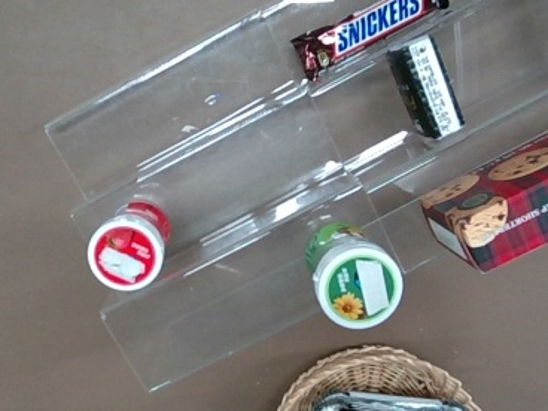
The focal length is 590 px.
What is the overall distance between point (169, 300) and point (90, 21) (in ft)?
0.88

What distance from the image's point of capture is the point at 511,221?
0.38 m

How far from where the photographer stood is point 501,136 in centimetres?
59.1

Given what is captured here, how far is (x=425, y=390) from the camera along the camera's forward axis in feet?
2.01

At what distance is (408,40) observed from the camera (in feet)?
1.54

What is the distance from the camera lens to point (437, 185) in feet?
1.95

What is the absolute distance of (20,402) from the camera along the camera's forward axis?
0.61 meters

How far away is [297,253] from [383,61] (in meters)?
0.20

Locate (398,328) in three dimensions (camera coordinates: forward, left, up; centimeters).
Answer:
(62.6, -13.1, -13.0)

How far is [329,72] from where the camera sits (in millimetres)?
524

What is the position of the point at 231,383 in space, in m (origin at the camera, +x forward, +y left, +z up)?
(0.625, 0.046, -0.191)

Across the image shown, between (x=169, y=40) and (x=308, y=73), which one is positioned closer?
(x=308, y=73)

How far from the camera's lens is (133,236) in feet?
1.32

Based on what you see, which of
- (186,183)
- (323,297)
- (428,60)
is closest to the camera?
(323,297)

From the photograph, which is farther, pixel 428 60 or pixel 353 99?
pixel 353 99

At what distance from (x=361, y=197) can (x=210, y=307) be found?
17.0 cm

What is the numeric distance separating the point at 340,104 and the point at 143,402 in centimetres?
37.3

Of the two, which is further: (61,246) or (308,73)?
(61,246)

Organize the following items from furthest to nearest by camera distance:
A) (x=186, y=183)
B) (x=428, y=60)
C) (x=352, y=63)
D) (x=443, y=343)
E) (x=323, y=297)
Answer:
1. (x=443, y=343)
2. (x=186, y=183)
3. (x=352, y=63)
4. (x=428, y=60)
5. (x=323, y=297)

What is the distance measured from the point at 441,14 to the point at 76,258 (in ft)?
1.33

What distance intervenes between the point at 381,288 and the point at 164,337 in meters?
0.24

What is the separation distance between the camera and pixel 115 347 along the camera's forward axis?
609 mm

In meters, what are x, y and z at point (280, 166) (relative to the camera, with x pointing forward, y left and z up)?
(0.582, -0.006, 0.038)
